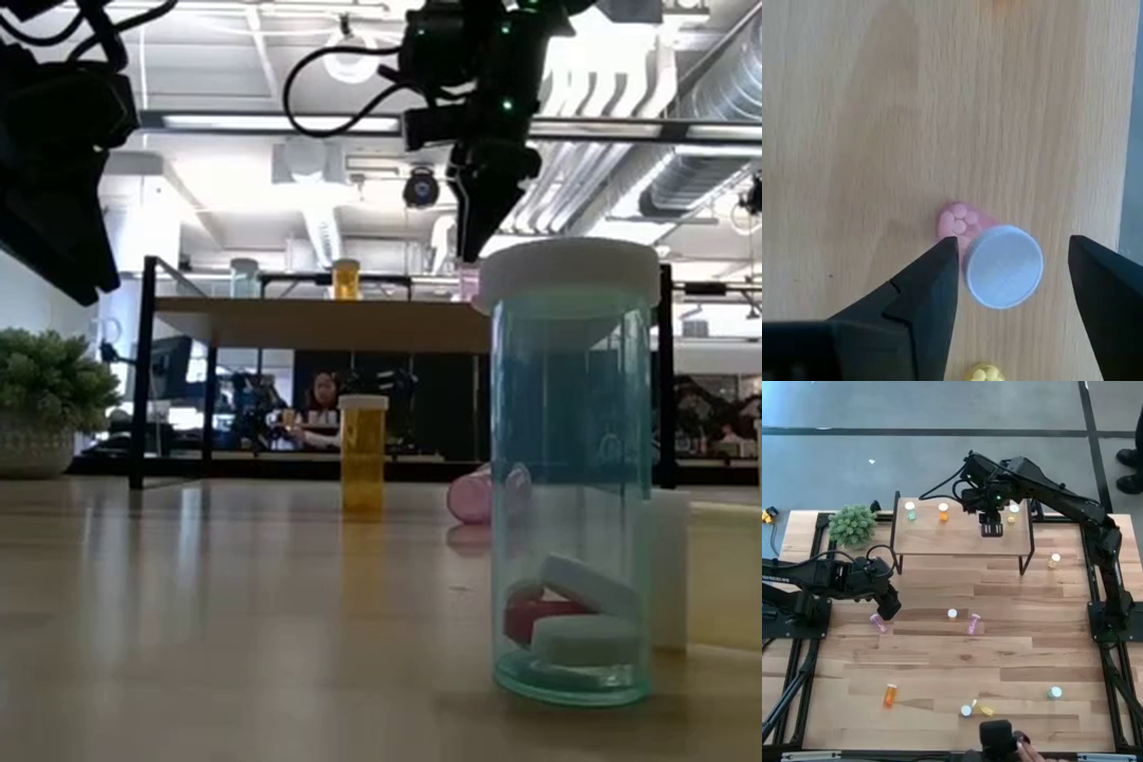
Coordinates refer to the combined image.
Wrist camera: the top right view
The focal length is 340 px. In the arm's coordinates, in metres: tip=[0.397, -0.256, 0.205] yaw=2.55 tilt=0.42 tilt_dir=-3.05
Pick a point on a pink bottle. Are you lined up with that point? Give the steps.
Pink bottle: pixel (1002, 263)
Spot straight below the gripper: (1019, 248)
Offset right in the picture ≈ -0.006 m
Offset up in the picture ≈ -0.004 m
Picture right, in the arm's axes = (cos(yaw), sin(yaw)) = (cos(2.55), sin(2.55)) = (-0.830, 0.558)
Picture up, in the arm's axes = (-sin(yaw), cos(yaw)) = (-0.558, -0.830)
Move = offset right * picture right + offset up * picture up = -0.006 * (-0.830, 0.558) + (-0.004) * (-0.558, -0.830) = (0.007, 0.000) m
Goal = tip + move = (0.397, -0.256) + (0.007, 0.000) = (0.404, -0.256) m
Length of the move = sqrt(0.007^2 + 0.000^2) = 0.007 m
Lined up (within 0.02 m)? 0.007 < 0.02, so yes
